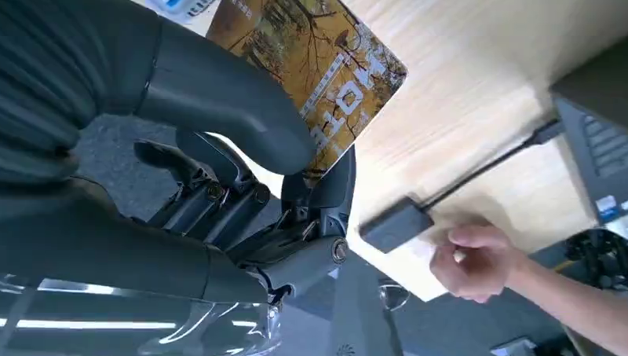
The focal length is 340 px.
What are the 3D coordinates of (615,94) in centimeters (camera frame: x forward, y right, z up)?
(22.6, 20.4, 5.6)

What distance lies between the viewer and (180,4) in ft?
0.674

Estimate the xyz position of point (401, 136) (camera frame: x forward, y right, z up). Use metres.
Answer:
(0.305, 0.078, 0.037)

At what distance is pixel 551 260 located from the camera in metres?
2.025

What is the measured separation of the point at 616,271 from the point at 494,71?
2336 mm

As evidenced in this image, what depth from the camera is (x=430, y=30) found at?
23.9cm

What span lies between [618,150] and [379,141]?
24.7cm

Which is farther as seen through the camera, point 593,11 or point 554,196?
point 554,196

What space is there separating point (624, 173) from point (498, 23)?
0.254 meters

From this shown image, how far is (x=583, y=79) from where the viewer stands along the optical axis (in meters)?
0.260

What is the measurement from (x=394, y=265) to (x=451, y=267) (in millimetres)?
78

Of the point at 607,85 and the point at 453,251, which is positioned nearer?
the point at 607,85

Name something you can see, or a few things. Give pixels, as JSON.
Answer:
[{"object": "card", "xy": [328, 67]}]

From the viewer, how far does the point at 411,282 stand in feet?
1.614

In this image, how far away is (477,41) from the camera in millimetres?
249

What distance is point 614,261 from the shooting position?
1.840m

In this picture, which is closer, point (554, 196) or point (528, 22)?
point (528, 22)

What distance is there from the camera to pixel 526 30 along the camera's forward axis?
0.249 metres
